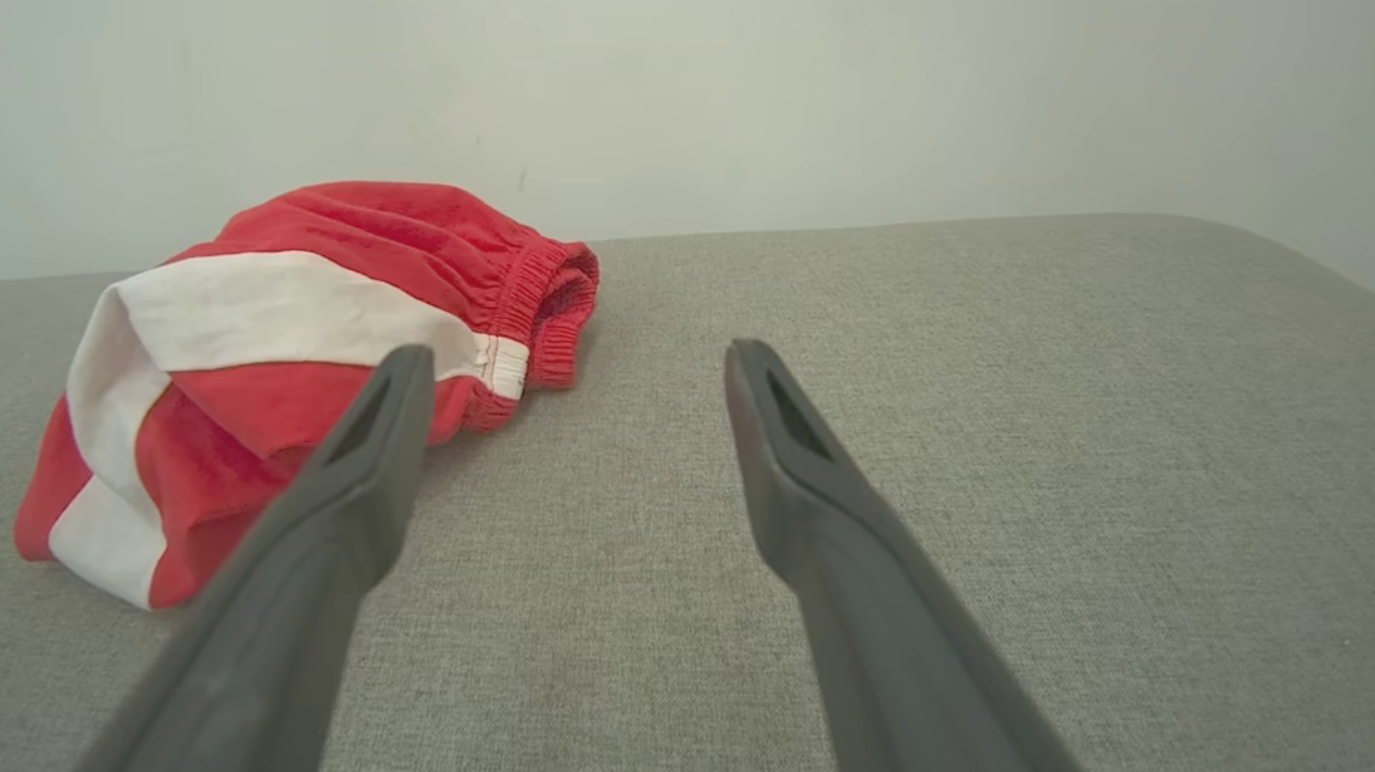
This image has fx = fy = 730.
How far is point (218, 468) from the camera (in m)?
0.217
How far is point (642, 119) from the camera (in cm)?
60.0
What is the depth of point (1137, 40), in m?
0.538
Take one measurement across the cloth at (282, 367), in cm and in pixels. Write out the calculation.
Physical span: about 21.3 cm
Endpoints: (18, 514), (532, 229)
Span in pixels = sqrt((532 - 18)^2 + (514 - 229)^2) = 588 px
